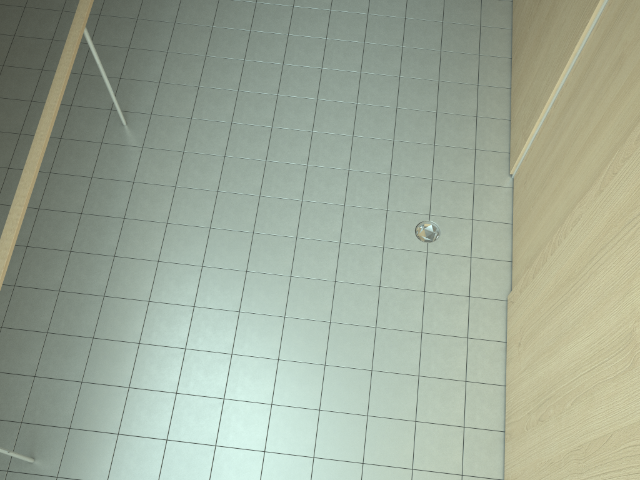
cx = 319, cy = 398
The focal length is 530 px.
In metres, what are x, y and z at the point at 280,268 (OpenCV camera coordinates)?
(-0.28, -0.95, 3.85)

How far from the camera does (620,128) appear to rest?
2499mm

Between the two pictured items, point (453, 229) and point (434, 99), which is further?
point (434, 99)

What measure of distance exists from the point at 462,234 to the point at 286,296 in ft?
4.60

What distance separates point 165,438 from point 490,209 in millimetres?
2911

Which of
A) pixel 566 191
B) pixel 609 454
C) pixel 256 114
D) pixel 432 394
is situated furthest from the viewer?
pixel 256 114

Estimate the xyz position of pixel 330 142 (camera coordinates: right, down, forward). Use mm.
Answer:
(81, -2018, 4174)

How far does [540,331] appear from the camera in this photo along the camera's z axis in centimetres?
311

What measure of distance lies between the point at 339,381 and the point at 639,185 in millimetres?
1994

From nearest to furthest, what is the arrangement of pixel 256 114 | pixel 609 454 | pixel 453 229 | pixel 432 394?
pixel 609 454, pixel 432 394, pixel 453 229, pixel 256 114

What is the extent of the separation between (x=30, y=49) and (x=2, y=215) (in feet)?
5.25

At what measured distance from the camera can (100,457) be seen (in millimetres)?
3436

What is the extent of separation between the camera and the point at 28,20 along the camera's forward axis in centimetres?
448

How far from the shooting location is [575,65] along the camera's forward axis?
3122mm

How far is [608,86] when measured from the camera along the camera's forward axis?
267 centimetres

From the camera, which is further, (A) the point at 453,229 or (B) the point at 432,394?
(A) the point at 453,229

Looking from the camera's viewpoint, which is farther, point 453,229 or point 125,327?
point 453,229

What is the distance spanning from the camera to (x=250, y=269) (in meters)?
3.84

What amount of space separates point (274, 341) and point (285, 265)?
1.97 feet

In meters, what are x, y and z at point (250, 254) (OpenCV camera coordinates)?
(-0.50, -1.05, 3.88)

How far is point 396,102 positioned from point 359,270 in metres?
1.56

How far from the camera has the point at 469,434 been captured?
3521 millimetres

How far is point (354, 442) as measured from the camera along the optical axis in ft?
11.5
